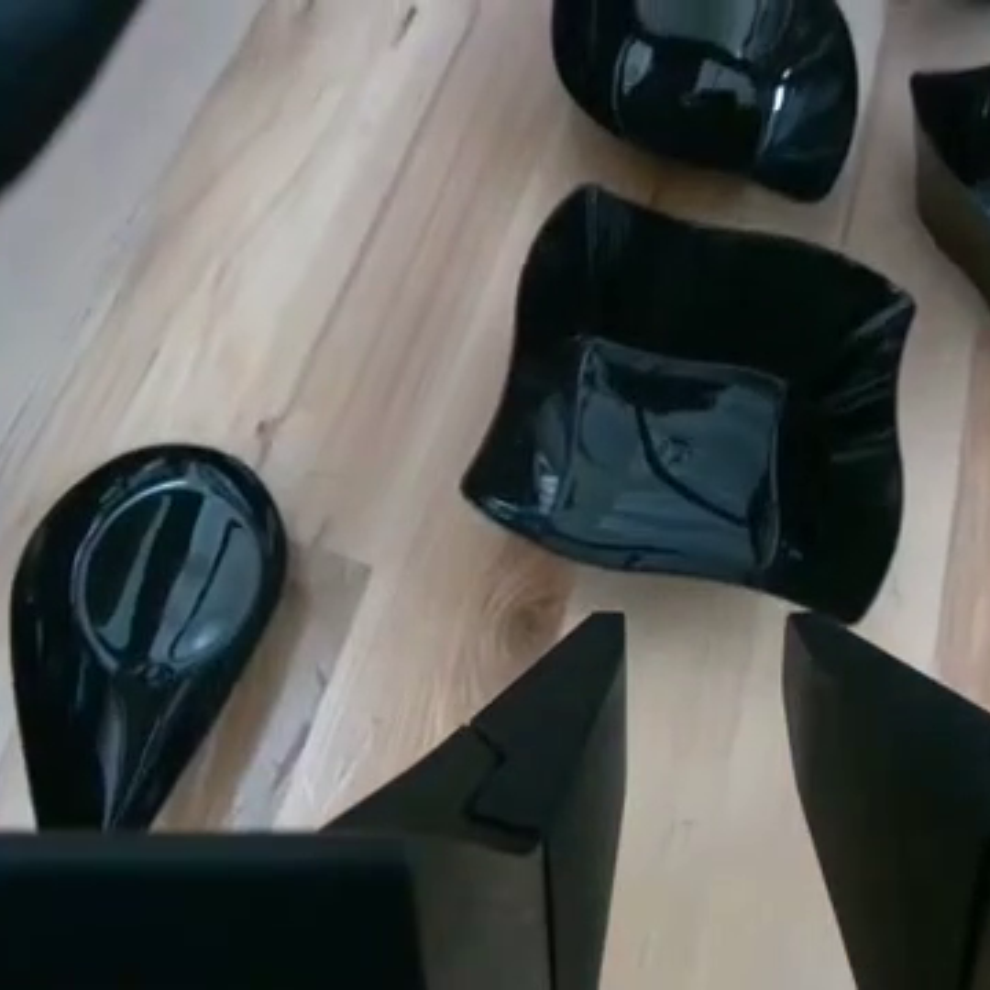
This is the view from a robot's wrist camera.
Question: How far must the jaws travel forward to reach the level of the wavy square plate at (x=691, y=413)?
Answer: 12.2cm

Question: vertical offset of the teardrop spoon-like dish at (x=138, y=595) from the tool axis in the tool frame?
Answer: down: 2.2cm

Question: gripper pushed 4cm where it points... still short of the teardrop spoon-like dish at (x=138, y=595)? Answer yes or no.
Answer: yes

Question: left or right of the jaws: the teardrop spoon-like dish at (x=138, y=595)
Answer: left

